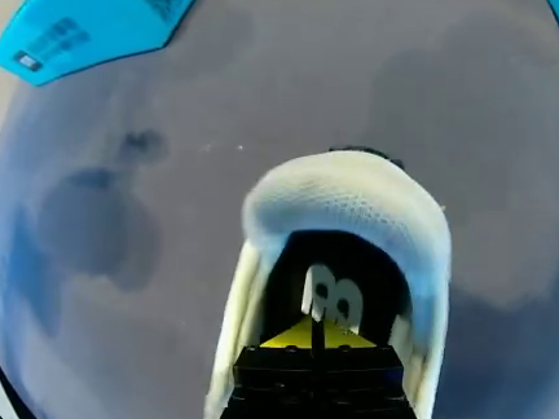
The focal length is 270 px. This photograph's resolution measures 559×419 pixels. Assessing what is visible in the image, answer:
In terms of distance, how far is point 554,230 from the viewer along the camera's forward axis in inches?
4.71

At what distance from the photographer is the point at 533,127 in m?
0.131

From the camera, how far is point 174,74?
0.677 ft

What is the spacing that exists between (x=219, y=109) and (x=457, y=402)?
27.5 cm

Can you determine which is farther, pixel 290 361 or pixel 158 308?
pixel 158 308

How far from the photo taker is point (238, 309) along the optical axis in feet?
0.300

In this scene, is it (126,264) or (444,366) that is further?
(126,264)

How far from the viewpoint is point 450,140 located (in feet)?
0.484

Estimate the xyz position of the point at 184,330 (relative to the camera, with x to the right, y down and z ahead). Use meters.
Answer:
(-0.072, 0.086, 0.177)

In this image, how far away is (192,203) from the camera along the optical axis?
18.5 centimetres

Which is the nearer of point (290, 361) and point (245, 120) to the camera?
point (290, 361)

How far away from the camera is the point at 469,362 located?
12.7cm

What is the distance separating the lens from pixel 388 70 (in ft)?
0.533

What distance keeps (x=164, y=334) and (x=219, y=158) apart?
0.450ft

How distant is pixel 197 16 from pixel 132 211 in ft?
0.638

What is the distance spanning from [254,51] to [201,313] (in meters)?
0.199

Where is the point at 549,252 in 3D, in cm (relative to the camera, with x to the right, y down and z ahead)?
(18.8, 3.0, 12.0)

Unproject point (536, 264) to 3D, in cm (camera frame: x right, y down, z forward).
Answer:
(17.4, 3.7, 12.2)

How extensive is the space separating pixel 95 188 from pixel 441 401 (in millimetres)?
333

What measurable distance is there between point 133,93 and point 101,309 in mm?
199

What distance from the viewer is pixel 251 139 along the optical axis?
0.179 meters
